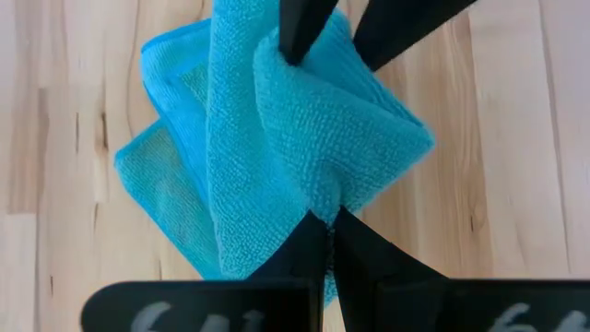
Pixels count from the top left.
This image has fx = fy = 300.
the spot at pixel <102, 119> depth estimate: 21 cm
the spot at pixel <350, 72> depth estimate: 10 cm
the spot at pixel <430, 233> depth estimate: 19 cm
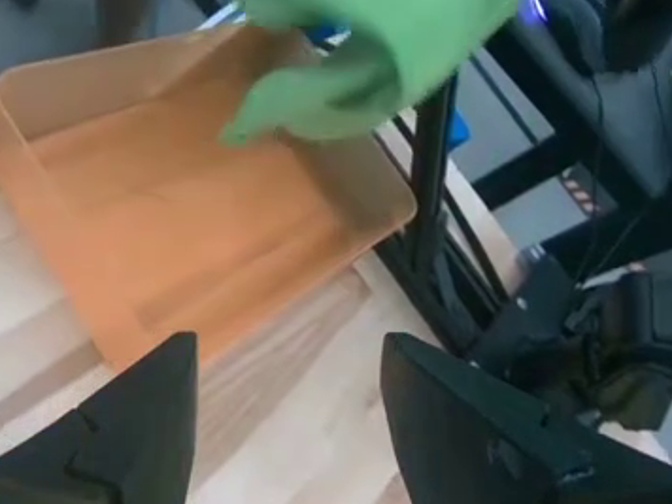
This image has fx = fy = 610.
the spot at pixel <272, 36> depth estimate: 47 cm
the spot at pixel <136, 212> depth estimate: 39 cm
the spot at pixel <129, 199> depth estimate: 39 cm
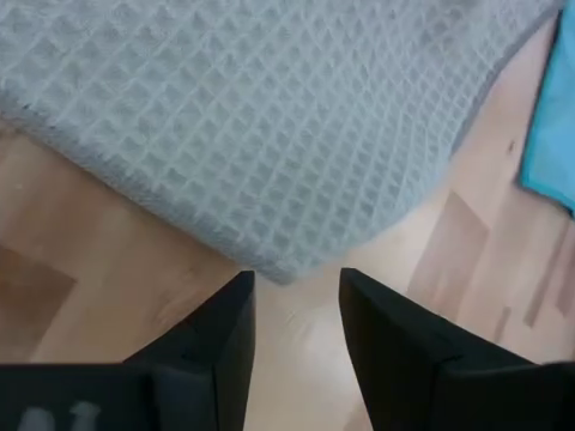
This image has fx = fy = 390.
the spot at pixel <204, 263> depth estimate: 13 cm
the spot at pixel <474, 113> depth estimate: 21 cm
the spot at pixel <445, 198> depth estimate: 20 cm
